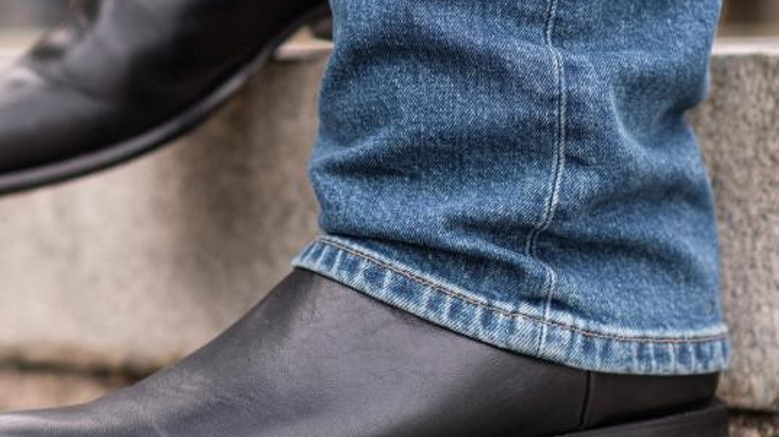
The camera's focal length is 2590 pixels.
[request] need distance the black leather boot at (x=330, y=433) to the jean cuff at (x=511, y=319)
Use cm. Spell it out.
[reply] Eight centimetres.
